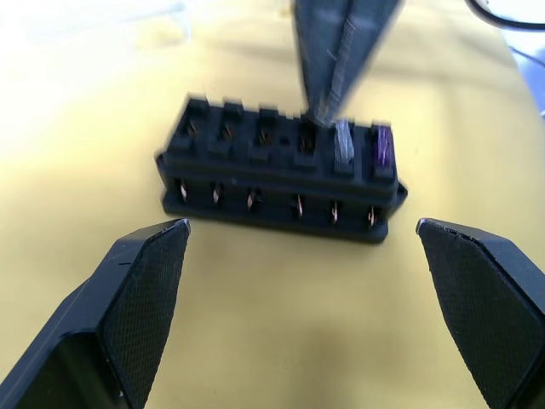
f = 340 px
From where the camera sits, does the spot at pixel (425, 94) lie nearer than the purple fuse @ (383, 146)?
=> no
